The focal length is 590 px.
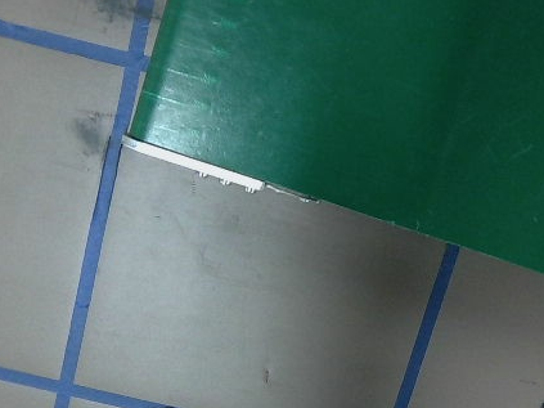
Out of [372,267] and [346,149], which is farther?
[372,267]

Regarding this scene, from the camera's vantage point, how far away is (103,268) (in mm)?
421

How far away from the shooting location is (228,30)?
318 mm

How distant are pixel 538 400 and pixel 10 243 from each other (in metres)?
0.397

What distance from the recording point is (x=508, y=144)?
32.6cm

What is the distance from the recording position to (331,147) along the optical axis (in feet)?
1.073

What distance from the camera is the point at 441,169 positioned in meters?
0.328

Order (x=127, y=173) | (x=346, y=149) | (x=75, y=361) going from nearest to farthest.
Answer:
(x=346, y=149), (x=127, y=173), (x=75, y=361)

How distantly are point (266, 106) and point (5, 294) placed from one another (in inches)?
9.41

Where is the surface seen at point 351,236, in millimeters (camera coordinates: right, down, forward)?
(56, 22, 412)

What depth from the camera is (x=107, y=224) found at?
0.415 meters

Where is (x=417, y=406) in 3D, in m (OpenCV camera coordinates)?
(0.108, 0.150, 0.437)

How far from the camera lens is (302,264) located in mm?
417

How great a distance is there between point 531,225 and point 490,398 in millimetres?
168

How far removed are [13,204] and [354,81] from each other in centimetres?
24.7

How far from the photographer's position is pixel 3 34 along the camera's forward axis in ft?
1.283

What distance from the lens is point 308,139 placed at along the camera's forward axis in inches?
12.86

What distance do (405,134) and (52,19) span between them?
0.237m

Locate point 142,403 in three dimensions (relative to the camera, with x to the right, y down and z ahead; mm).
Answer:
(-94, 146, 441)

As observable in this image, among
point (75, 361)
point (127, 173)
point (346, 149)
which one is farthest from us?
point (75, 361)

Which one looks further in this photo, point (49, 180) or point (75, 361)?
point (75, 361)

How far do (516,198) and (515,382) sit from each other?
0.573 feet

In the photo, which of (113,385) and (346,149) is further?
(113,385)
